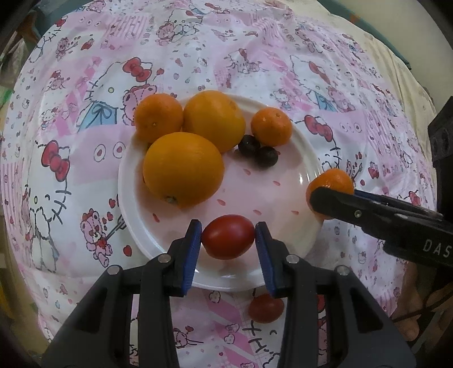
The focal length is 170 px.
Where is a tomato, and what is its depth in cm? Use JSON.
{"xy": [228, 235], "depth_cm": 10.9}
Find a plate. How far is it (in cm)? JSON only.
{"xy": [271, 194], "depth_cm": 17.7}
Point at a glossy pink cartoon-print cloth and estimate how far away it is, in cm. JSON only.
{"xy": [107, 55], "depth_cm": 17.8}
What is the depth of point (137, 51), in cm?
19.2
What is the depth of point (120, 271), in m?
0.063
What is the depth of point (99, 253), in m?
0.116
